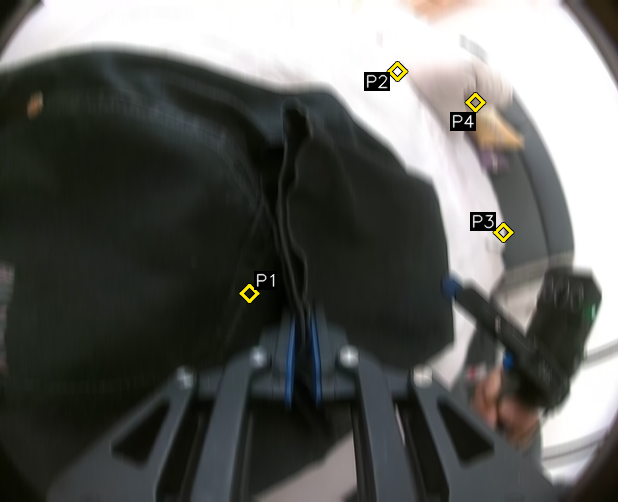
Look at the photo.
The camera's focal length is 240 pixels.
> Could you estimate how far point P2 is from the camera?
70.7 cm
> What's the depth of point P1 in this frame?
12.1 cm
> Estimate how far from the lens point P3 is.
108.1 cm
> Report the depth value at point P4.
80.8 cm
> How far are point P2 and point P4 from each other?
51.7 cm
